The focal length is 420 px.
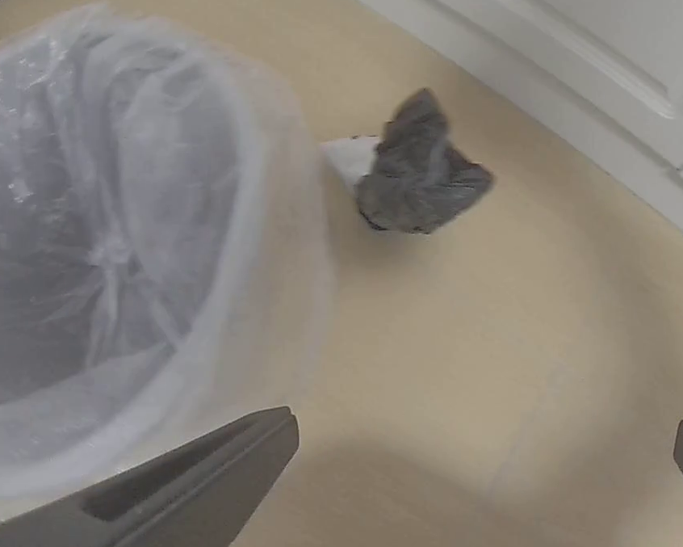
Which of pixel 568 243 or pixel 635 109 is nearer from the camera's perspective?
pixel 635 109

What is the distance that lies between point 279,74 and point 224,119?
352mm

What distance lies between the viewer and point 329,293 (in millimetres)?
411

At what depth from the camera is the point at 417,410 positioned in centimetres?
37.5

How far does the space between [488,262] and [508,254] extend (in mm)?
25

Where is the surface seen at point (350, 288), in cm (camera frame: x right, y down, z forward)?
(0.9, 1.5, 41.3)

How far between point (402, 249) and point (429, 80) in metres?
0.242

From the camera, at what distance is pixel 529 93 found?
45.4cm

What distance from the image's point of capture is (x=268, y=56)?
1.673 ft

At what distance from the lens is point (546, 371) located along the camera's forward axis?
1.255 ft

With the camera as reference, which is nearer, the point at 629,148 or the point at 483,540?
the point at 483,540

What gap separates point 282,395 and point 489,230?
0.878 feet

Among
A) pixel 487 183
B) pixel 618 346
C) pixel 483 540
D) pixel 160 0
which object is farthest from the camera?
pixel 160 0

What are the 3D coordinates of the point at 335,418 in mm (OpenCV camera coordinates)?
(-9, 128, 375)

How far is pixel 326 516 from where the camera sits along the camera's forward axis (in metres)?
0.348

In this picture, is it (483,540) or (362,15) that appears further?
(362,15)

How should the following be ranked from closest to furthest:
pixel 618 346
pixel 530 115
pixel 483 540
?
pixel 483 540, pixel 618 346, pixel 530 115

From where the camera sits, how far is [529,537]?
1.092 ft

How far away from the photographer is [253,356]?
15.49 inches

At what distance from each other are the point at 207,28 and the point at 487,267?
1.594 ft

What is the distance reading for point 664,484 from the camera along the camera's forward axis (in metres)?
0.337

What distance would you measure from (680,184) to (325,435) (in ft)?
1.595

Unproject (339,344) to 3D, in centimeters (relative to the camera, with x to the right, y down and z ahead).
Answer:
(-0.3, 6.6, 39.6)
